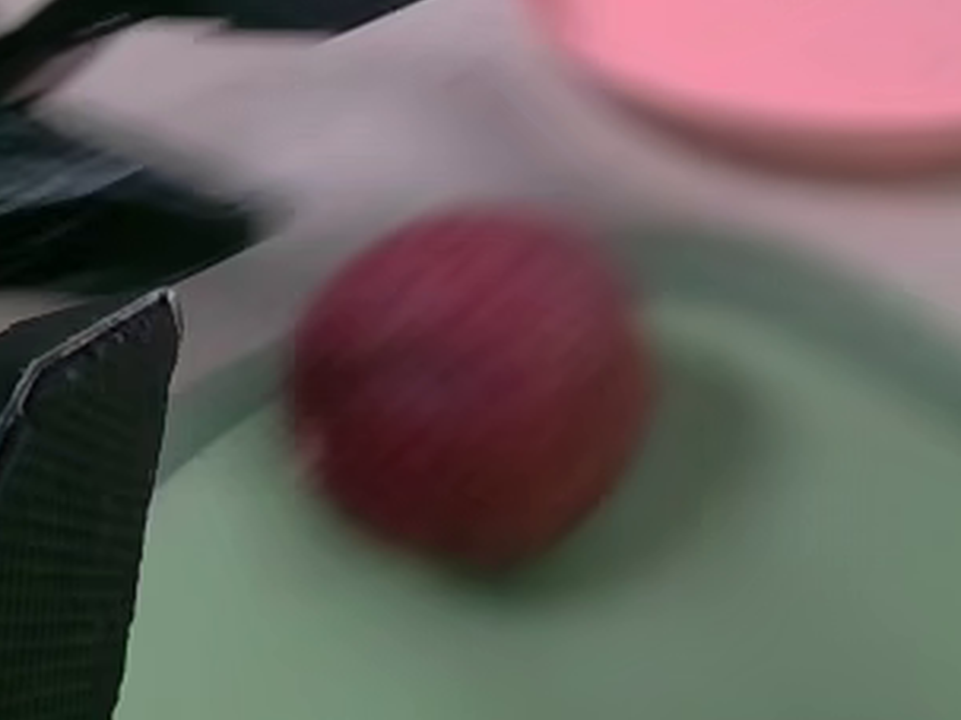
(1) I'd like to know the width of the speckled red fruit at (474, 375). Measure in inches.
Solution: 2.3
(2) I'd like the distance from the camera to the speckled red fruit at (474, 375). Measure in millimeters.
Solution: 190
